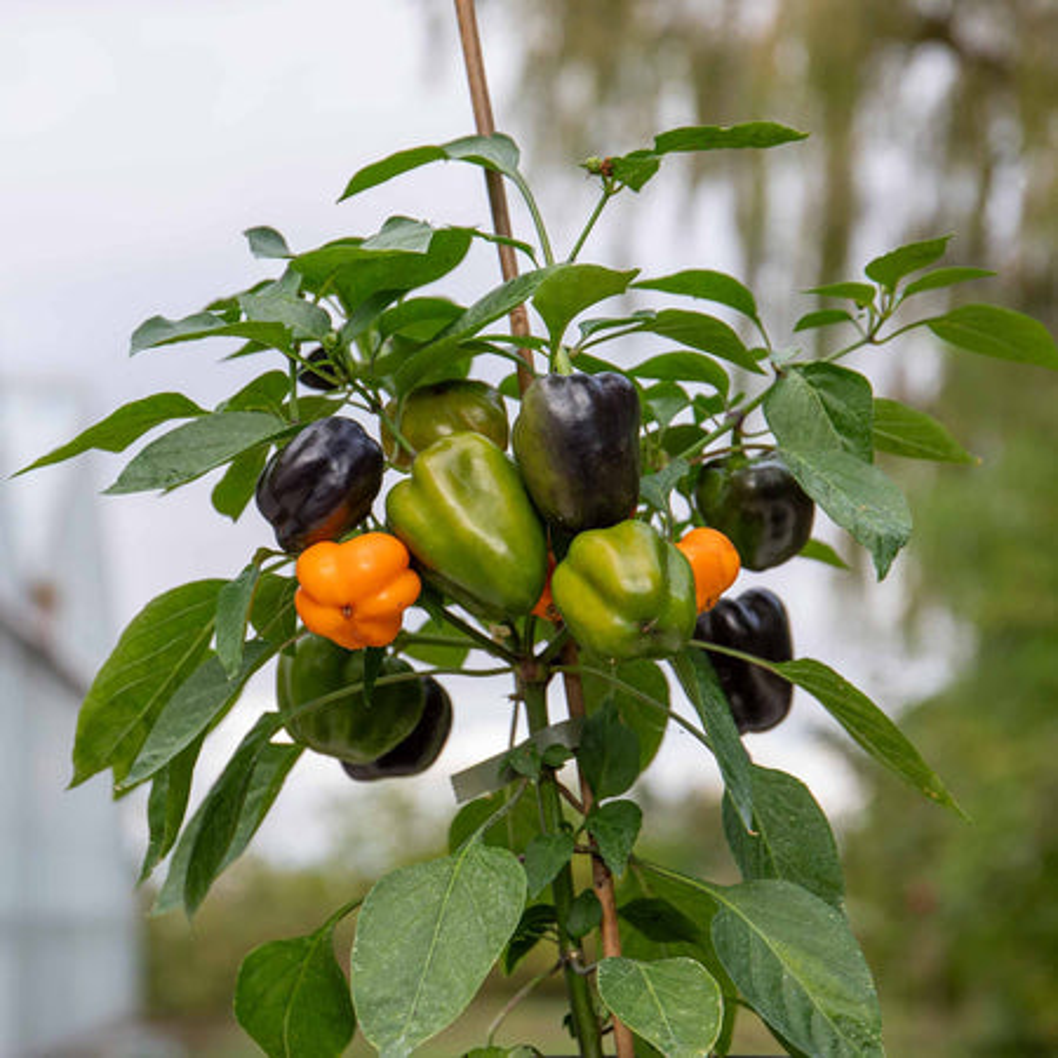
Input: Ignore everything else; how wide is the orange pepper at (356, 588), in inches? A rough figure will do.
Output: Around 2 inches
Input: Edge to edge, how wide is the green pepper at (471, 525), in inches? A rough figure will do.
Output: Around 2 inches
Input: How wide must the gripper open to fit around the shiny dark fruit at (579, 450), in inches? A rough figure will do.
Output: Around 2 inches
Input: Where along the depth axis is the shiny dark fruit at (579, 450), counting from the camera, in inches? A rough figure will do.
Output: Around 36 inches
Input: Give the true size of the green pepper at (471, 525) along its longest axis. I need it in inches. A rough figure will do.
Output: Around 3 inches
